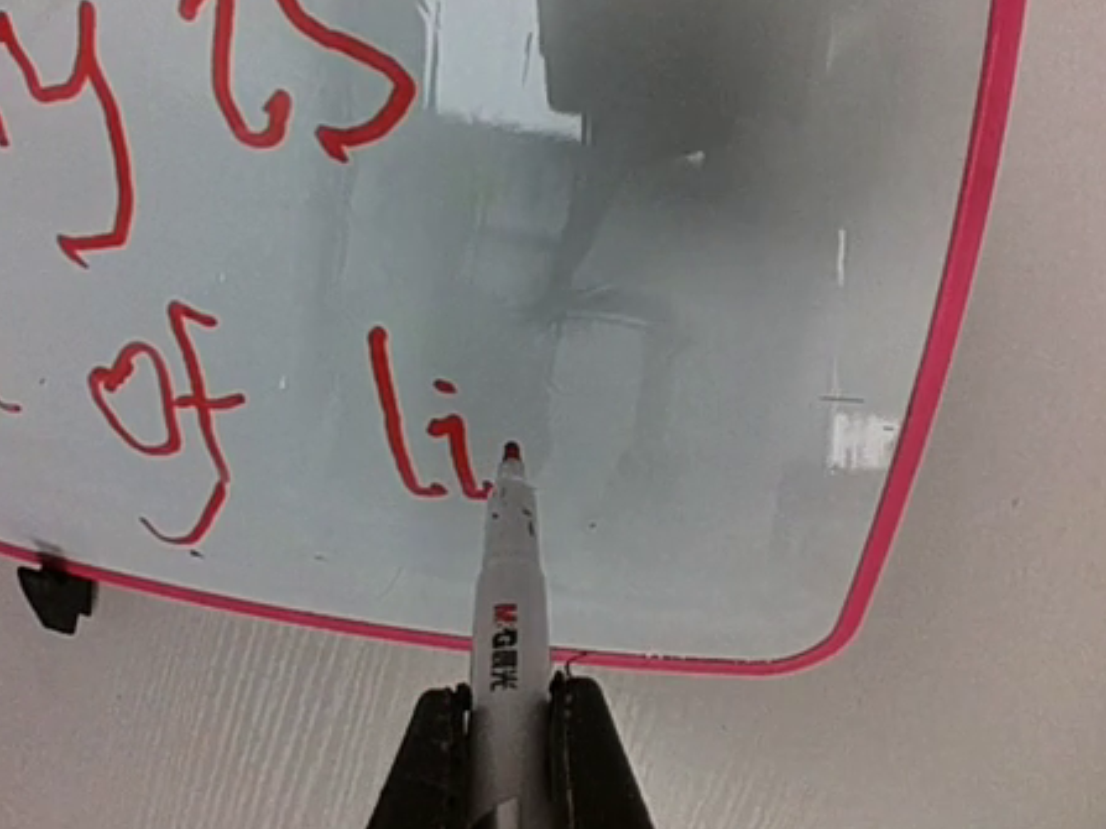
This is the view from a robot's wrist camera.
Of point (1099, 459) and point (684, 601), point (1099, 459) is lower.
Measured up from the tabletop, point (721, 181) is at 4.9 inches.
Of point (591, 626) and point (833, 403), point (833, 403) is higher.
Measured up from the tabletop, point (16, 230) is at 4.4 inches.
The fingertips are 6.8 inches off the tabletop.
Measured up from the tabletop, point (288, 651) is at 0.0 inches.
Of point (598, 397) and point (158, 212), point (598, 397) is lower.
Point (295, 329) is 3.9 inches above the tabletop.
